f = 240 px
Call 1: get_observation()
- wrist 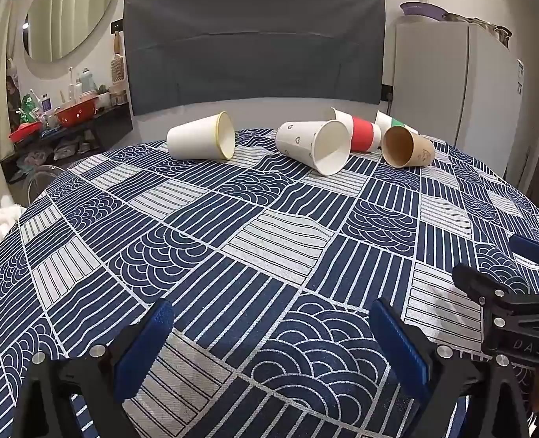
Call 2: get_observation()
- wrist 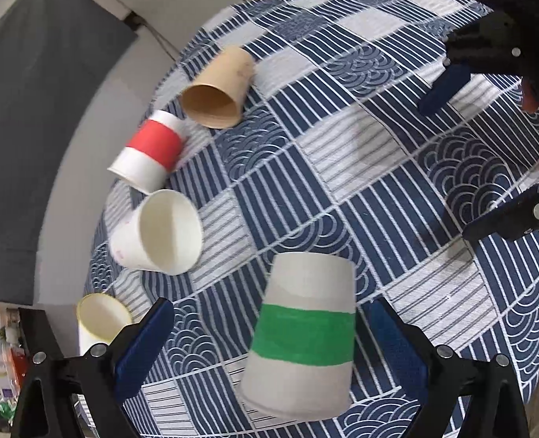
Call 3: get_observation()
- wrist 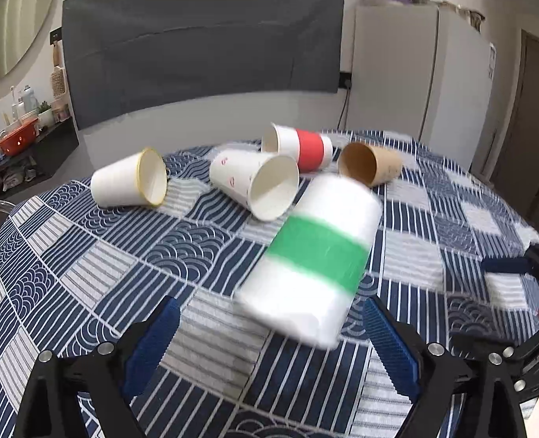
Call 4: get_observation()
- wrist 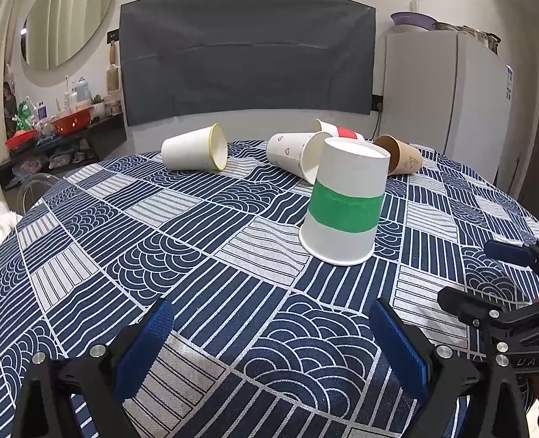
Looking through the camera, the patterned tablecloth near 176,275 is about 180 mm away.
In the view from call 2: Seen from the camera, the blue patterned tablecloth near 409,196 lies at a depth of 162 mm.
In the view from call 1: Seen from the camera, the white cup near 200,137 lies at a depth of 314 mm.
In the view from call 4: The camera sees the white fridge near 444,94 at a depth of 660 mm.
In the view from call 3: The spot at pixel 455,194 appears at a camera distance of 343 mm.
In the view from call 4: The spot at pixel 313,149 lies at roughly 308 mm from the camera.
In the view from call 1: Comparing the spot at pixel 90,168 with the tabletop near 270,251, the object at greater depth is the spot at pixel 90,168.
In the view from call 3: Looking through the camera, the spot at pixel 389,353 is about 78 mm away.
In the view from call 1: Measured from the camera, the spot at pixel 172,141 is 327 mm away.
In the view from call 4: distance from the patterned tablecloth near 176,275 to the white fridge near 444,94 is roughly 1035 mm
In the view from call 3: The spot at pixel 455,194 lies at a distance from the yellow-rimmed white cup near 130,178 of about 503 mm.
